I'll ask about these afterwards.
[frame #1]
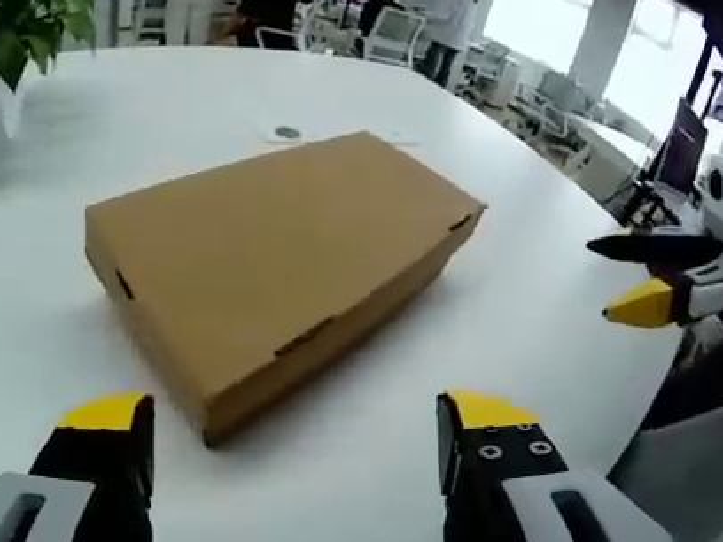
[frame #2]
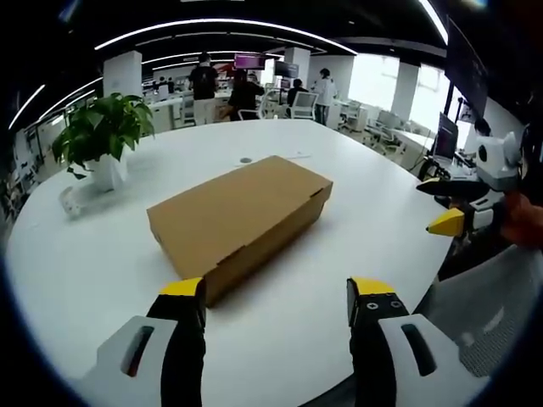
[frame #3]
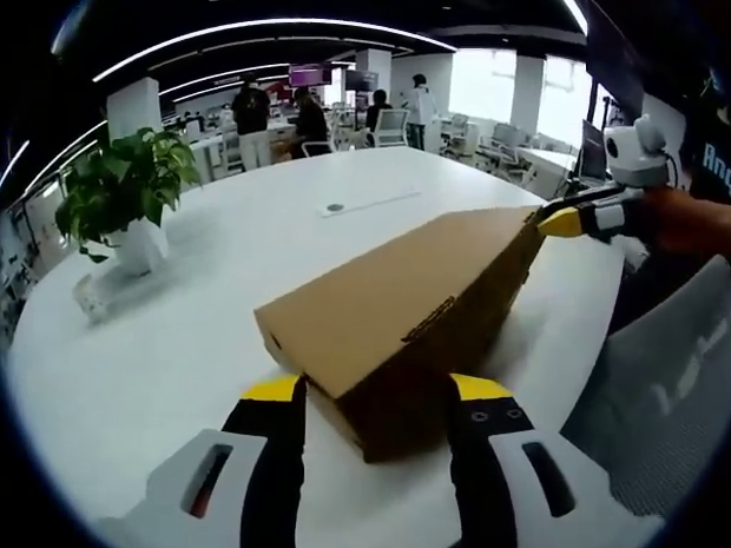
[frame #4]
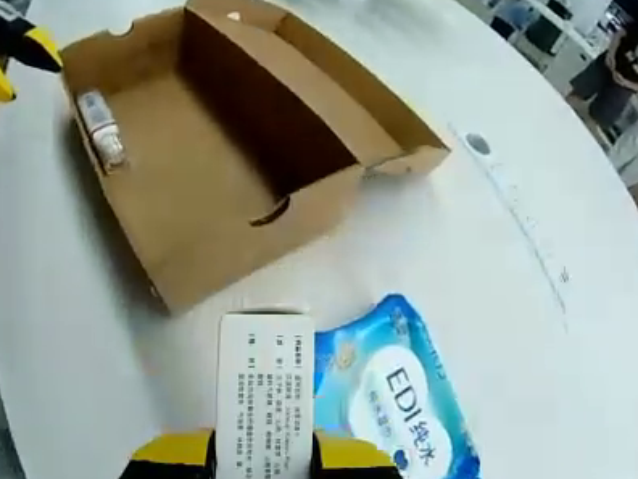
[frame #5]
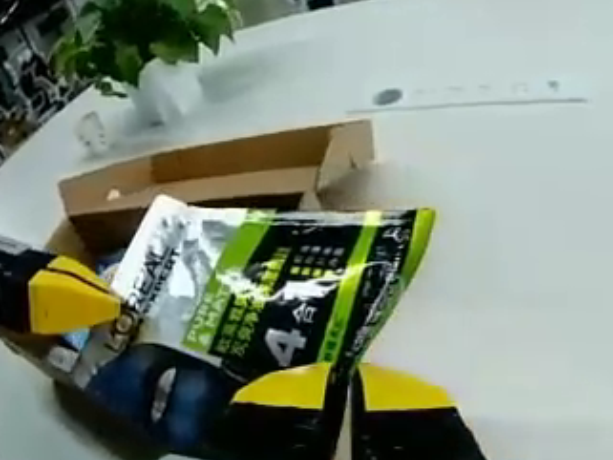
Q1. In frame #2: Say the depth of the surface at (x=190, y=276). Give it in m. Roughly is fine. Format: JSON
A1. {"result_m": 0.16}

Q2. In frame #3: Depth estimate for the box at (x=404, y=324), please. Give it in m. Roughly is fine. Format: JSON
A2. {"result_m": 0.12}

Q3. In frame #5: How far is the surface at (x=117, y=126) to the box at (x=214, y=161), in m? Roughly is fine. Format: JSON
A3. {"result_m": 0.57}

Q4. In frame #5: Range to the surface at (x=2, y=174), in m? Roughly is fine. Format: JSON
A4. {"result_m": 1.14}

